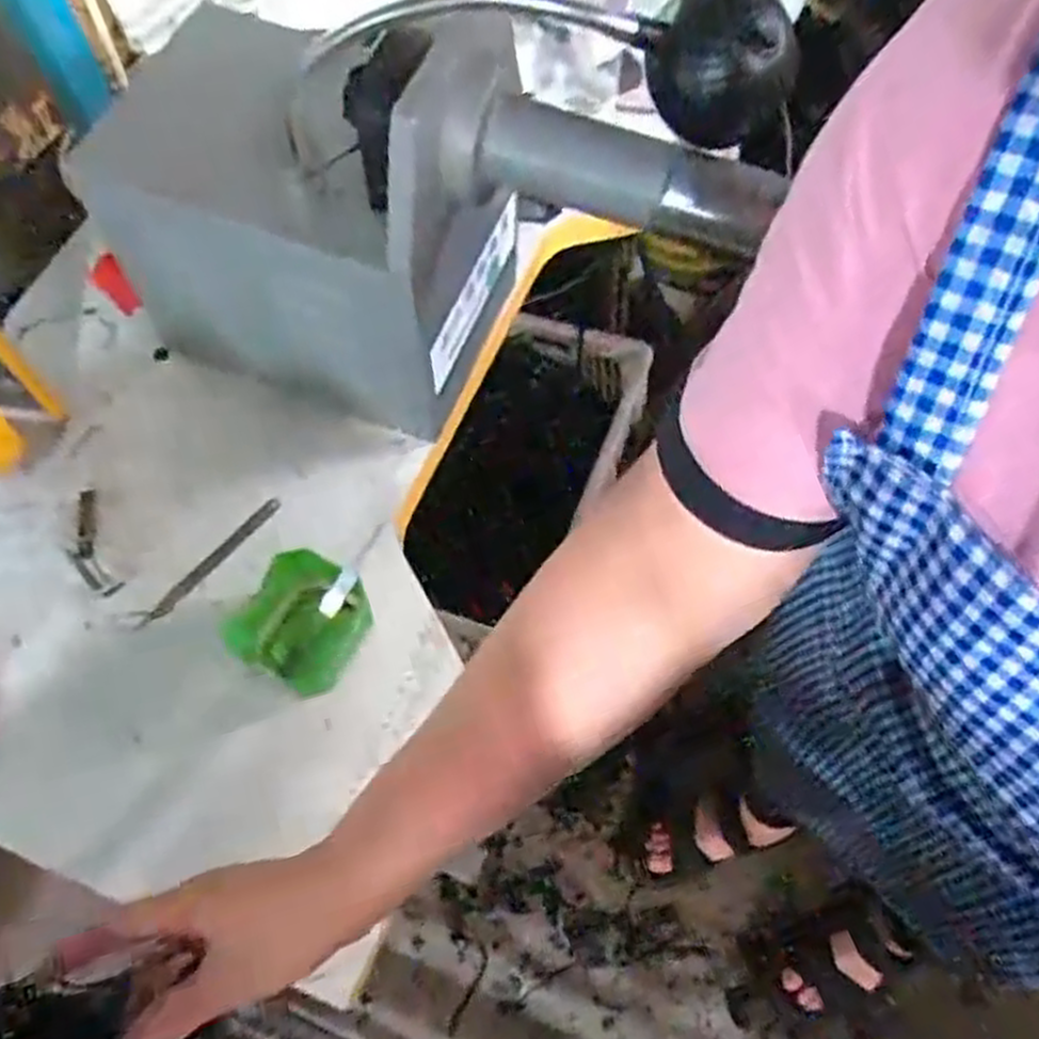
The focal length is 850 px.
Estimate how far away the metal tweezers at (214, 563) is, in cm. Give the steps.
Edge pixels: (134, 627), (280, 505)
Actual size across the view ~ 15.5 cm
Size in the image = sqrt((280 - 134)**2 + (627 - 505)**2) = 190 px
Distance = focal length * actual size / size in the image = 850 * 15.5 / 190 = 69.3 cm
